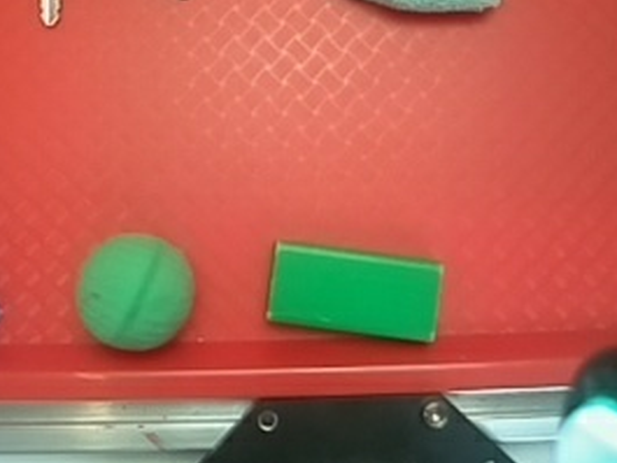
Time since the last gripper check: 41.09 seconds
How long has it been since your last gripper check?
It has been 41.09 seconds since my last gripper check.
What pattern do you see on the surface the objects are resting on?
It has a raised, basket-weave-like crisscross pattern.
What's the as-the-crow-flies distance from the green rectangular block seen at 355,291 to the spot at pixel 552,31?
12.3cm
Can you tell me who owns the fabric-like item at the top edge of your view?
I can't tell who owns it from a photo.
How far does the spot at pixel 275,357 lie from the point of view of this shot?
27.5cm
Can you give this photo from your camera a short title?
Green ball and block on red
Estimate the distance between the camera and the red plastic tray seen at 280,368.
26.9cm
Please estimate how far the green dimpled ball seen at 136,291 lies from the red plastic tray seen at 280,368.
5.6cm
